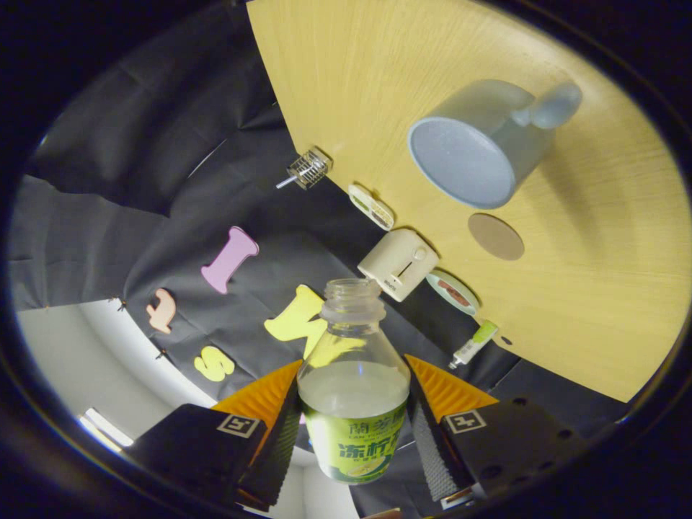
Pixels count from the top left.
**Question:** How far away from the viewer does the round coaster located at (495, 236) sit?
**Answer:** 31.2cm

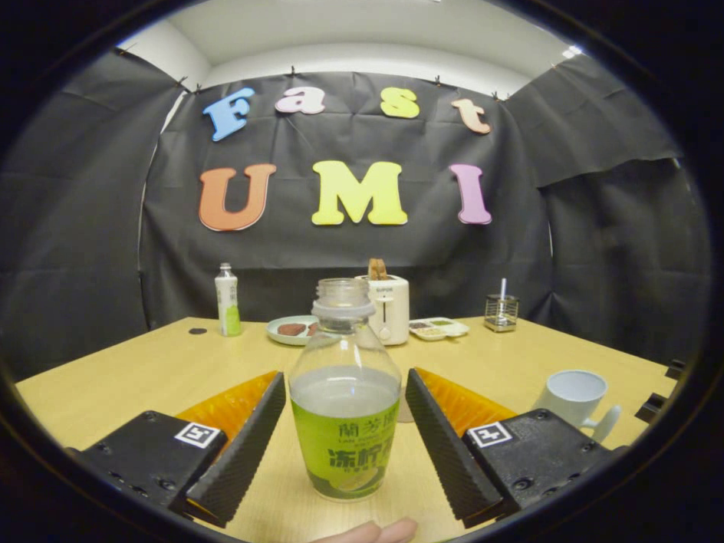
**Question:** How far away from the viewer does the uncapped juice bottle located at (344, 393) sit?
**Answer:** 10.5cm

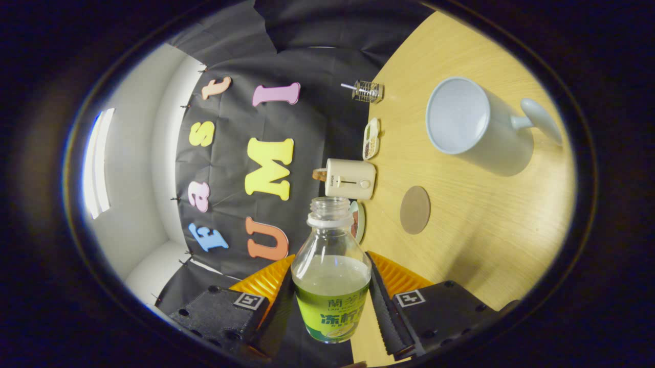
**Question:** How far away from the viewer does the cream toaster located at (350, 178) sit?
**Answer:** 53.1cm

